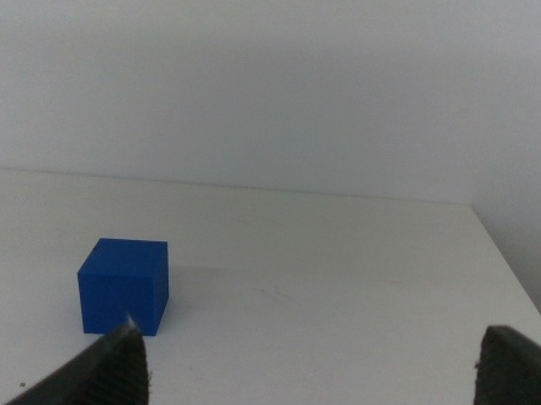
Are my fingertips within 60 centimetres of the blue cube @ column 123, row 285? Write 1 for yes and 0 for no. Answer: 1
